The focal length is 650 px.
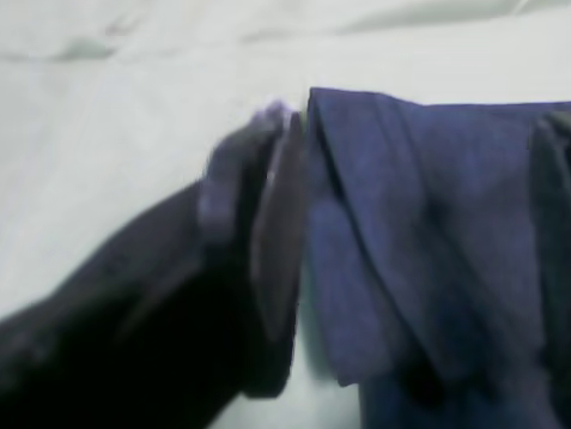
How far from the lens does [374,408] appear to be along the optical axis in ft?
0.59

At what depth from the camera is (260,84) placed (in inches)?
8.48

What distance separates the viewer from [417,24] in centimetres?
21.5

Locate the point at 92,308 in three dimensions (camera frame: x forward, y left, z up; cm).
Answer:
(7.5, 2.0, -1.0)

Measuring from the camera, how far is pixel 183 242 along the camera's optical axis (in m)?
0.09

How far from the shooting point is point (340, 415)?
0.19 metres

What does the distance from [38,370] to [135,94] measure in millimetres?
161

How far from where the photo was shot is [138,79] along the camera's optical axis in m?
0.22

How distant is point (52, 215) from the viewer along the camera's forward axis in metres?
0.21

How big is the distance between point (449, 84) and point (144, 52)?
9.9 centimetres

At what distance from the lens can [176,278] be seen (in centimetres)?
8.1

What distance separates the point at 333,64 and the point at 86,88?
77mm

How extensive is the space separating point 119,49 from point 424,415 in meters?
0.15

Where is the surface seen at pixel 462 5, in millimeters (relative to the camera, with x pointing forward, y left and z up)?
(215, -61, 72)

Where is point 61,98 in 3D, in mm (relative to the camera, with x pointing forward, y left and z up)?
(221, 67, 36)

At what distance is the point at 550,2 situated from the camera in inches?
8.34
